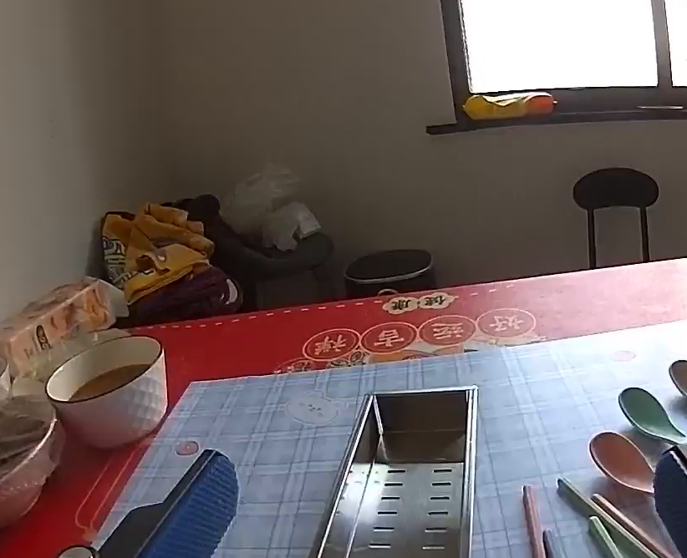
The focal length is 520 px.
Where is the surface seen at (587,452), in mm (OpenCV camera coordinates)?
(190, 138, 358)

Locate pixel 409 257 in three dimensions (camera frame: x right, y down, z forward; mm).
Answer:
(176, -58, 1386)

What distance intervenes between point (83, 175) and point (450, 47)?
39.36 inches

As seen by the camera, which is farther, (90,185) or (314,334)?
(90,185)

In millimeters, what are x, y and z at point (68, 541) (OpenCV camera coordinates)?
(-253, 220, 364)

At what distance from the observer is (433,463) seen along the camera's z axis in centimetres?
39.3

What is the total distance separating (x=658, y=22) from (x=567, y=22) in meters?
0.32

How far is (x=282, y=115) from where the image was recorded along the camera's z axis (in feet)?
4.56

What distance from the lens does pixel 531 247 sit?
1.42m

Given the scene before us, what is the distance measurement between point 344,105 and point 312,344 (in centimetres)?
90.2

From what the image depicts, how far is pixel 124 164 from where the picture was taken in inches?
48.06

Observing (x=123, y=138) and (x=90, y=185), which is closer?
(x=90, y=185)

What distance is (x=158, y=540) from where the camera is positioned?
8.0cm

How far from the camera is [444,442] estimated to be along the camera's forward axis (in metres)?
0.41

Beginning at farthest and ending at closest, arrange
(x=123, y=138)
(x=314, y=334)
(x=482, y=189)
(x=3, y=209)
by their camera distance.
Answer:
(x=482, y=189), (x=123, y=138), (x=3, y=209), (x=314, y=334)

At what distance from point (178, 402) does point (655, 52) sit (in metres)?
1.64

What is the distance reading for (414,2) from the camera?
4.149ft

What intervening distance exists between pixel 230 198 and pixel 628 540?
1193 millimetres

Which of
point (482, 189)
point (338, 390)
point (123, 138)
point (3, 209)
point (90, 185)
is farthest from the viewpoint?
point (482, 189)

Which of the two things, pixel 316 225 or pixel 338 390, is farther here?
pixel 316 225

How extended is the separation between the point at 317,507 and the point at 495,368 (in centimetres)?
24.5

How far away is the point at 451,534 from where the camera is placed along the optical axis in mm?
316

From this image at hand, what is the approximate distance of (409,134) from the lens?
1.37 metres
